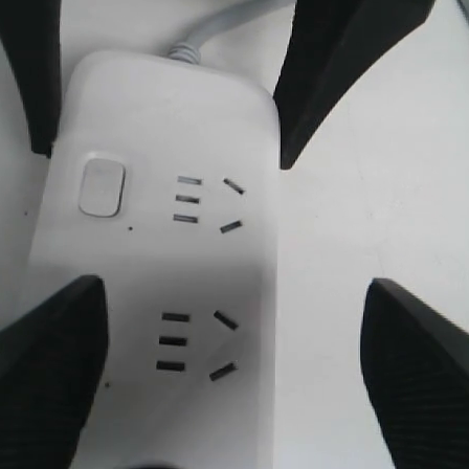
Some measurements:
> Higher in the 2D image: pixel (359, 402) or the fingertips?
The fingertips
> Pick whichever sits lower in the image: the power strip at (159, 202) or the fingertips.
The fingertips
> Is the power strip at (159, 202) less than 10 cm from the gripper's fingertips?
Yes
